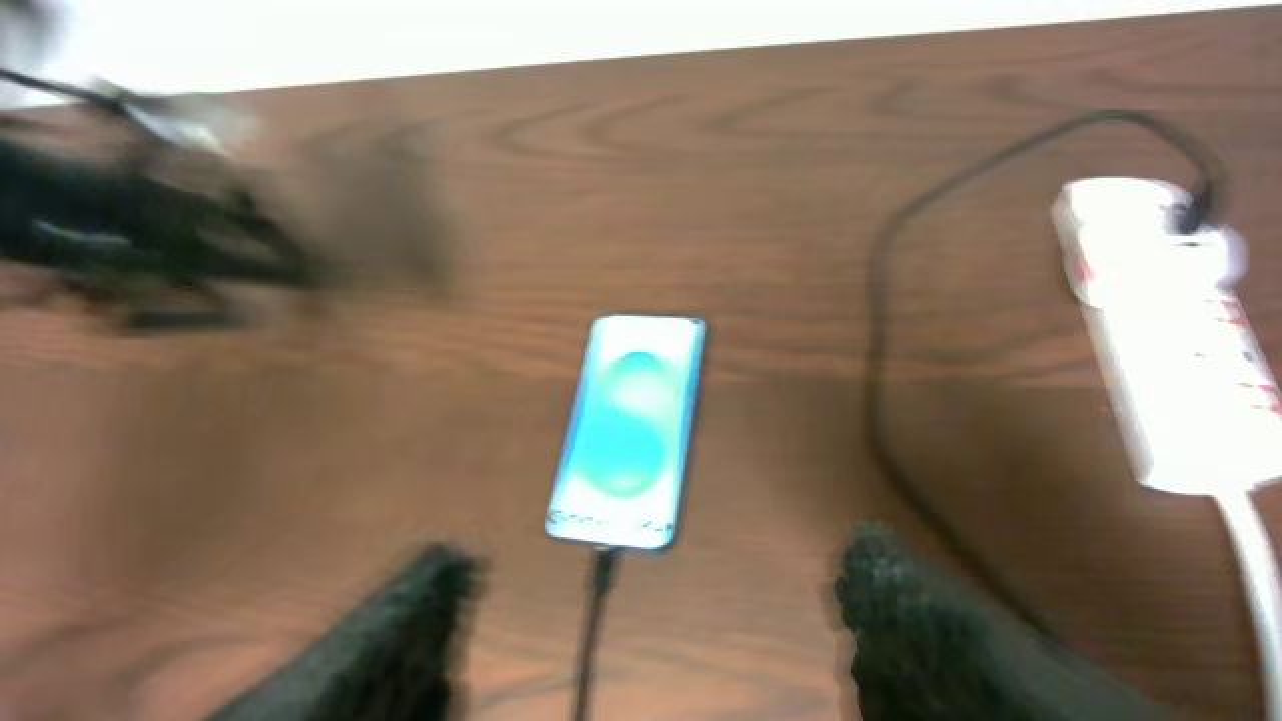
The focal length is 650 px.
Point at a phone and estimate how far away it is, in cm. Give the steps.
Location: (621, 477)
Endpoints: (571, 419), (687, 438)
Span in the image = √((687 - 571)² + (438 - 419)²) = 118 px
Physical span ≈ 7.8 cm
Depth = focal length × physical span / span in the image = 650 × 7.8 / 118 = 43.0 cm
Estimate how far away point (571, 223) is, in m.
0.52
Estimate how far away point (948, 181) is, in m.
0.48
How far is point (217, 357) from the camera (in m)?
0.52
